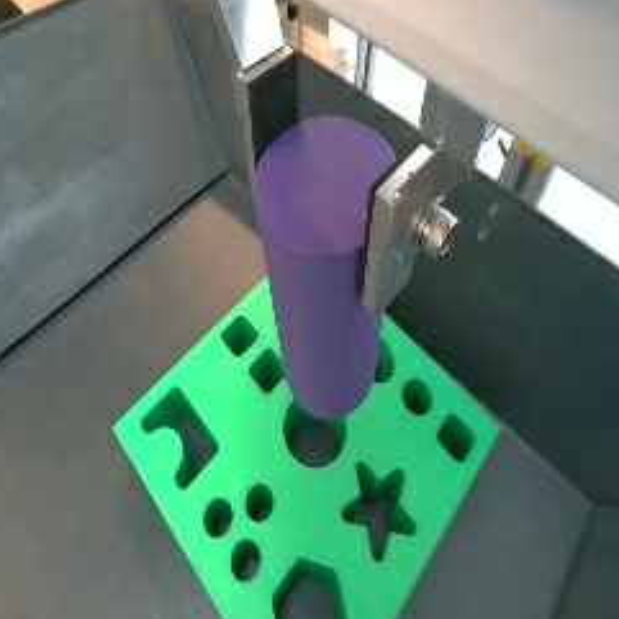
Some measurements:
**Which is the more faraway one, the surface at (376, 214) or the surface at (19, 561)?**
the surface at (19, 561)

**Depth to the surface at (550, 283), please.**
31.4 centimetres

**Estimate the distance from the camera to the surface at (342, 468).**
31.7 centimetres

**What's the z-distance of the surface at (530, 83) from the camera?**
6.3 centimetres

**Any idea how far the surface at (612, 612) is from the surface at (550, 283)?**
18.7 centimetres

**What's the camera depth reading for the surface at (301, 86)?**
42.3 centimetres

